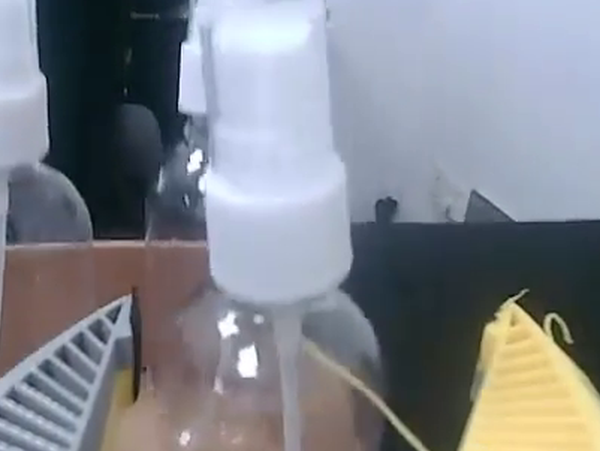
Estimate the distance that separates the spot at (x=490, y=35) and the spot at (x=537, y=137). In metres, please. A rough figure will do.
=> 0.23 metres
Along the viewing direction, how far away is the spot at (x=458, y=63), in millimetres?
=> 1401 millimetres
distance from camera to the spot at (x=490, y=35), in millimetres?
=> 1284 millimetres
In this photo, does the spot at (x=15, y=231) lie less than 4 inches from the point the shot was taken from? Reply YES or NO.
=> NO
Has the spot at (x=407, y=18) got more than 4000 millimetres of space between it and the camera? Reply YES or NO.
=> NO
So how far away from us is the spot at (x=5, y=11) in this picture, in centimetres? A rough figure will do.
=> 14 centimetres
